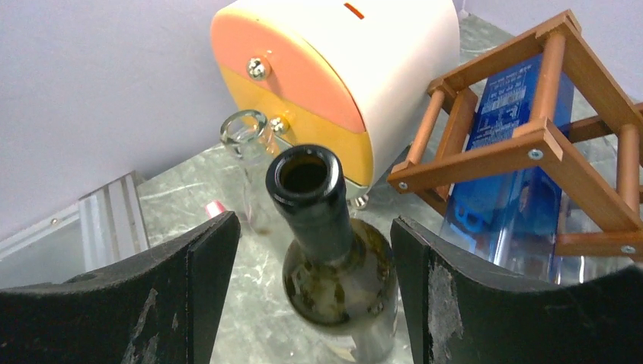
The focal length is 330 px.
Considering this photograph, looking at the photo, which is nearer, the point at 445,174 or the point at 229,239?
the point at 229,239

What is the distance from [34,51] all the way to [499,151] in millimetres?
496

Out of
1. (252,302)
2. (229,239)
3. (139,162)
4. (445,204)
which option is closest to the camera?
(229,239)

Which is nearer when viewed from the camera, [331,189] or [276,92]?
[331,189]

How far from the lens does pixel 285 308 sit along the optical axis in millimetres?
386

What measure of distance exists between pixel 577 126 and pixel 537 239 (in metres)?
0.139

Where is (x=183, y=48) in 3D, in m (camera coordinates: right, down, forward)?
(-0.192, -0.187, 0.461)

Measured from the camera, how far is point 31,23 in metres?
0.367

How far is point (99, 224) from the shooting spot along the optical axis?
50.5 cm

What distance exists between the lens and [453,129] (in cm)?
29.0

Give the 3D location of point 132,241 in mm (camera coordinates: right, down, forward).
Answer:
(-272, 86, 477)

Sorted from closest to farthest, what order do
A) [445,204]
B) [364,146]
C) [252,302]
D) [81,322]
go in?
1. [81,322]
2. [445,204]
3. [364,146]
4. [252,302]

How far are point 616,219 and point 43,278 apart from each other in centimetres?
65.0

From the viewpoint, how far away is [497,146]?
0.654ft

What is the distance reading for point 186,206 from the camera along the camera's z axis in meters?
0.498

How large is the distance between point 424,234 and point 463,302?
4.4 cm

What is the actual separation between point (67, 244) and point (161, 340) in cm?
53.6

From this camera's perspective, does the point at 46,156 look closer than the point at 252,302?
No

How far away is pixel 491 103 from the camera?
0.306 meters

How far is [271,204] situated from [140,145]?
0.399 metres

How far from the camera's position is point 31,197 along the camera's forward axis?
1.632 ft

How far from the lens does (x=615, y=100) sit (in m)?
0.251

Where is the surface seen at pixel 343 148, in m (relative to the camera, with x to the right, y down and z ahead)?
(0.022, -0.032, 0.319)
